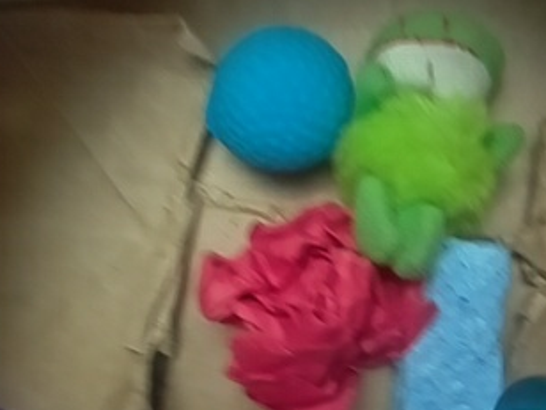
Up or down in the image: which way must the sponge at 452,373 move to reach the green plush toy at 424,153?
Up

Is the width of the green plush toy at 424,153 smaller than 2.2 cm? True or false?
False

